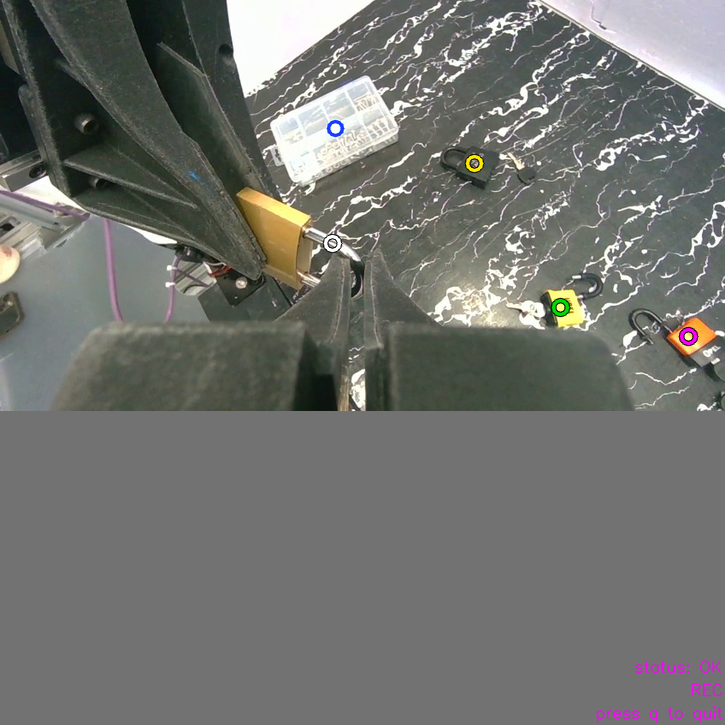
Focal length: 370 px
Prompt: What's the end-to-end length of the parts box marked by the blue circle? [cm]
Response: Approximately 20.2 centimetres

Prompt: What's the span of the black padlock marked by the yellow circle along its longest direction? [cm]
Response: Approximately 9.0 centimetres

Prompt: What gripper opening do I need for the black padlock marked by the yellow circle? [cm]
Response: Approximately 5.8 centimetres

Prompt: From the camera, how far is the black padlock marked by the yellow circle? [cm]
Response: Approximately 58.3 centimetres

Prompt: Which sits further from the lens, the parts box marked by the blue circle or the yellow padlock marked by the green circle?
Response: The parts box

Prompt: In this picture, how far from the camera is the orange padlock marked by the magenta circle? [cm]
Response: Approximately 44.7 centimetres

